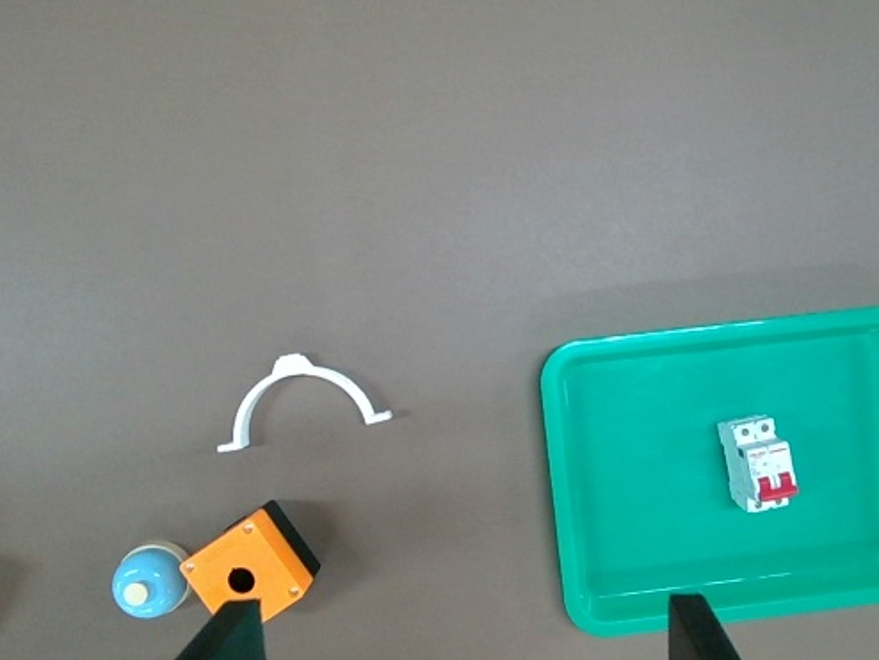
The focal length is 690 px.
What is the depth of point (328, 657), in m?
0.630
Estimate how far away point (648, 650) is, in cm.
63.7
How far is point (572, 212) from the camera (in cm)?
60.8
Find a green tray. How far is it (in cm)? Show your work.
Pixel: (652, 525)
Edge pixels: (724, 323), (757, 618)
Size in pixels = √((757 - 724)² + (618 - 323)²) = 297 px
Physical size ≈ 26.5 cm
Distance = focal length × physical size / size in pixels = 690 × 26.5 / 297 = 61.6 cm
